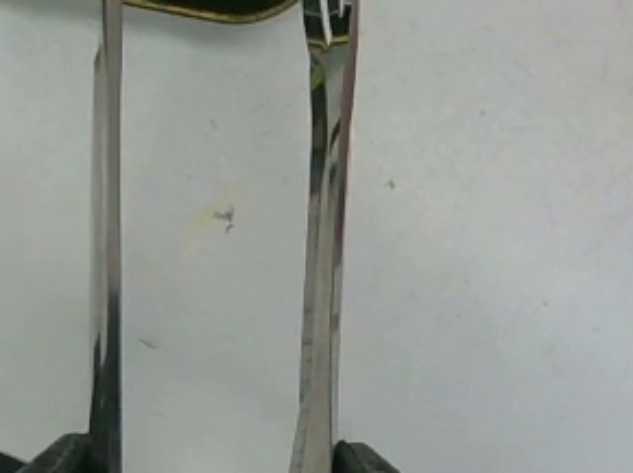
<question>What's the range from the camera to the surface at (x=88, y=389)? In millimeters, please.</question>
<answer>281 mm</answer>
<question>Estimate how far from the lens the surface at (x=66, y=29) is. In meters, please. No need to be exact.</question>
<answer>0.25 m</answer>
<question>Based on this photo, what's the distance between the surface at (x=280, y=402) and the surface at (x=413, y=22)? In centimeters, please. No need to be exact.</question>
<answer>14 cm</answer>
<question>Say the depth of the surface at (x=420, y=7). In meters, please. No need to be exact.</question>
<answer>0.30 m</answer>
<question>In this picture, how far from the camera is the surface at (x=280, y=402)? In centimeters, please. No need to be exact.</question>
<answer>31 cm</answer>
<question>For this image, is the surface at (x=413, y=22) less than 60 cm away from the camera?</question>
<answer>yes</answer>
